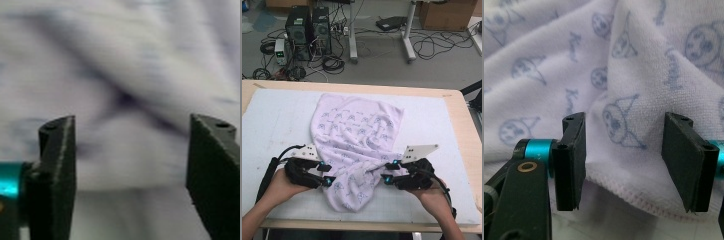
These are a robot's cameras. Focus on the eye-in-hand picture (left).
Q1. Distance of the spot at (195, 178) from the lens? Tell me briefly.
A1. Somewhere near 10.7 cm.

Q2. From this vantage point, how far off is the spot at (89, 86)? Tell me briefly.
A2. 17.2 cm from the camera.

Q3. The spot at (61, 19) nearer to the lens than the spot at (225, 163)? Yes or no?
A3. No

Q4. What's the range from the camera to the spot at (124, 118)? Tell me briefly.
A4. About 16.9 cm.

Q5. Give me the depth of the spot at (56, 166). Tell me briefly.
A5. 7.7 cm from the camera.

